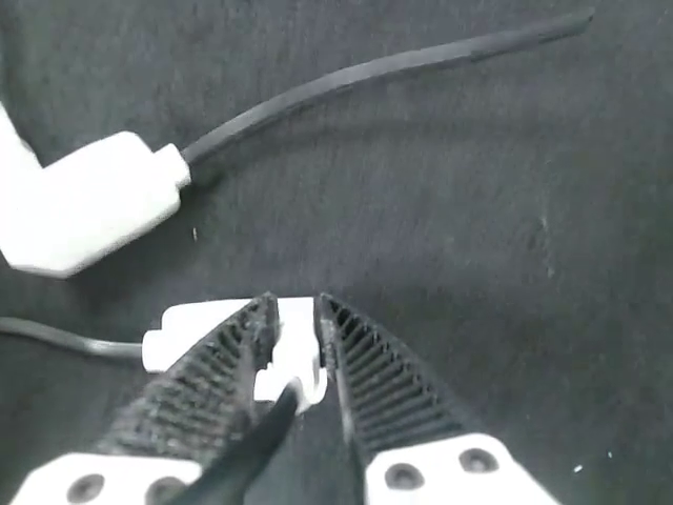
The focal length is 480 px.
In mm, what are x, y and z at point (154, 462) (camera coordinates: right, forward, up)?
(-28, 76, -34)

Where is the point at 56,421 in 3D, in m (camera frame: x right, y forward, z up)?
(-0.090, 0.158, -0.058)

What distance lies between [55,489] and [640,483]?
0.170m

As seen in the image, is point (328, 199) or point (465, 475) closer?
point (465, 475)

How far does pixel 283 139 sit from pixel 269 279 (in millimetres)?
49

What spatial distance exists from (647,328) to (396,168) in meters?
0.099

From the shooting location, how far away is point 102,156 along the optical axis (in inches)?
5.45

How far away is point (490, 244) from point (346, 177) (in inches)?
2.13

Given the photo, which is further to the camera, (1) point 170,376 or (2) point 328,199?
(2) point 328,199

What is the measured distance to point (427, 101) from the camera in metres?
0.167

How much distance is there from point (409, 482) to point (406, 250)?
0.308ft

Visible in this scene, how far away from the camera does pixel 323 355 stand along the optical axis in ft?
0.394

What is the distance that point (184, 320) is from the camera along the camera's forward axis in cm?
13.9

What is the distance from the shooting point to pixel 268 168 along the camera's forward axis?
16.5 cm

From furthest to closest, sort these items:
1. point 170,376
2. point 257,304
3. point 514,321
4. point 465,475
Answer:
point 514,321 → point 257,304 → point 170,376 → point 465,475

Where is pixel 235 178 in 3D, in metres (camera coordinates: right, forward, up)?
(-0.033, 0.165, 0.023)

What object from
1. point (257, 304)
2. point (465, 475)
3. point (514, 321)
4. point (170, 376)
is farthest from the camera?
point (514, 321)

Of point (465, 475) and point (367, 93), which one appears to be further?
point (367, 93)

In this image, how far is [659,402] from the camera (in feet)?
0.515

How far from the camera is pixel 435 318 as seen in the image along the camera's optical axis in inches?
6.30

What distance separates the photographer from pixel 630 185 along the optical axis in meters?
0.164

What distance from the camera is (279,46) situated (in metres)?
0.169

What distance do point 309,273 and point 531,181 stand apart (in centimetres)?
8.2
